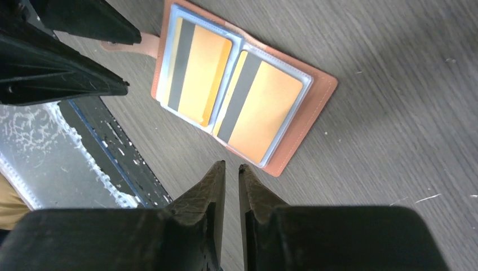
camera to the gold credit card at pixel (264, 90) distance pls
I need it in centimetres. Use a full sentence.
Relative to the camera, the gold credit card at pixel (264, 90) sits at a depth of 19.0 centimetres.
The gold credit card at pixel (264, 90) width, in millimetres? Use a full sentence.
Measured across, the gold credit card at pixel (264, 90) comes to 54 millimetres.
